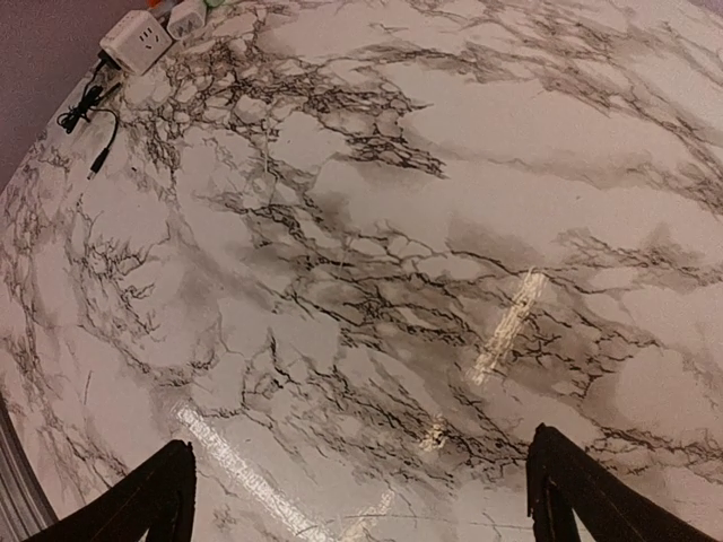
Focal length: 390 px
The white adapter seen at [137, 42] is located 45 centimetres from the end effector's fingertips.
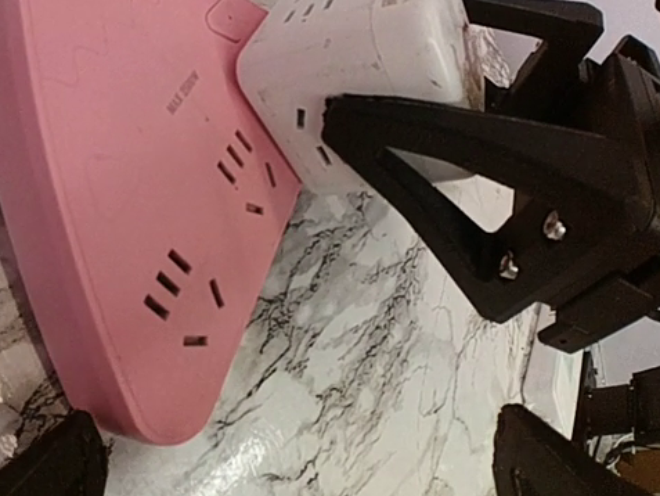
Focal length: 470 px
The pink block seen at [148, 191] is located 6 centimetres from the end effector's fingertips.
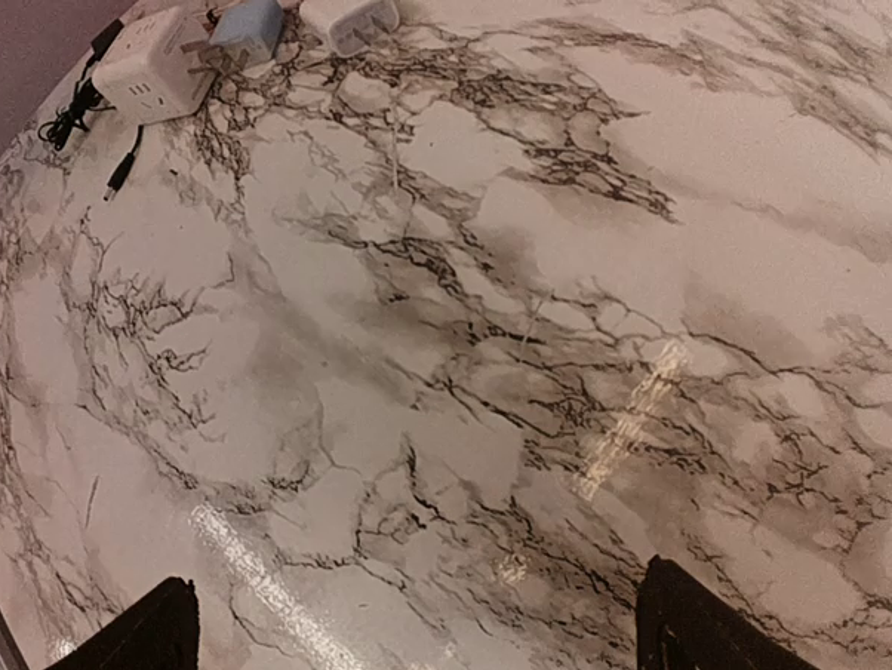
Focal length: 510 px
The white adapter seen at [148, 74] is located 30 centimetres from the end effector's fingertips.
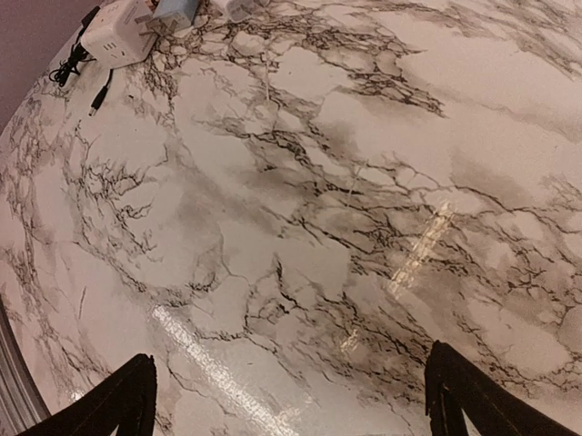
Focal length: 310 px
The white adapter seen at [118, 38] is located 30 centimetres from the end effector's fingertips.
